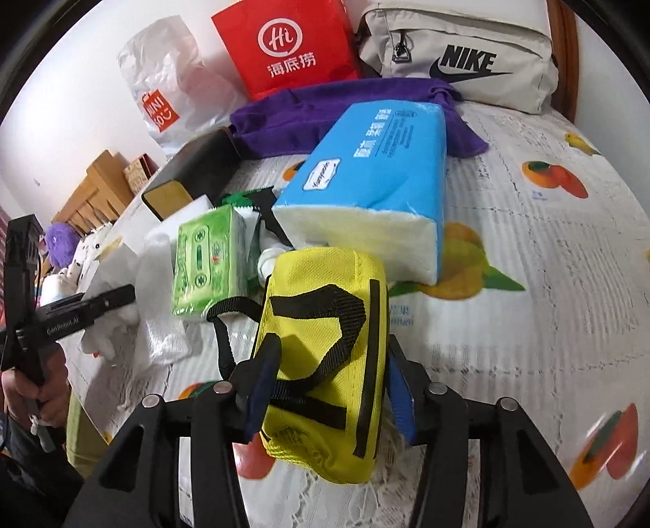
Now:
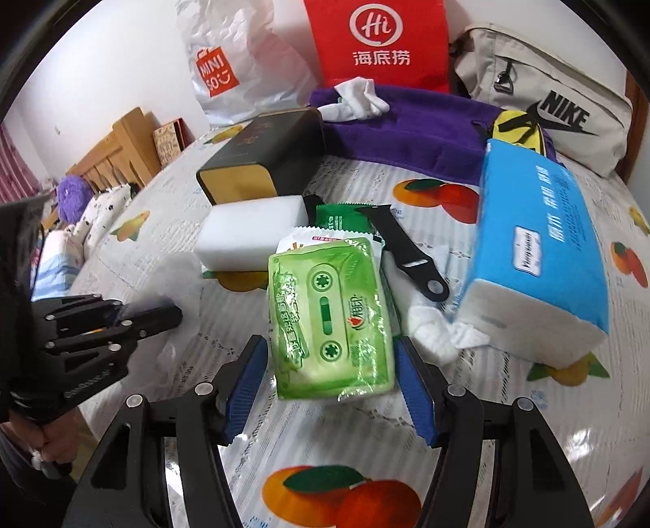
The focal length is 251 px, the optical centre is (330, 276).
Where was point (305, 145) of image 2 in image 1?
[215, 157]
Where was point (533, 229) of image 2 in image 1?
[336, 157]
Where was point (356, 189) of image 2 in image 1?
[256, 181]
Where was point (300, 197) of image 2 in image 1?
[205, 196]
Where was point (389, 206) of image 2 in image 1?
[272, 187]
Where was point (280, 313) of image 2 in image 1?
[175, 268]
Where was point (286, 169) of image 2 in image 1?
[197, 179]
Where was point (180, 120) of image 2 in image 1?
[144, 155]
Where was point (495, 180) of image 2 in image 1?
[330, 133]
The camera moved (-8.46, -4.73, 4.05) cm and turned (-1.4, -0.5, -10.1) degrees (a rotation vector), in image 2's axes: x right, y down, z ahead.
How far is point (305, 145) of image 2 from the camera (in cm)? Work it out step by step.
In image 1: (215, 157)
Lens distortion: too large to triangulate
Depth ≈ 20.8 cm
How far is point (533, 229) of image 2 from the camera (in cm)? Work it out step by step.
In image 1: (336, 157)
Lens distortion: too large to triangulate
Depth ≈ 9.4 cm
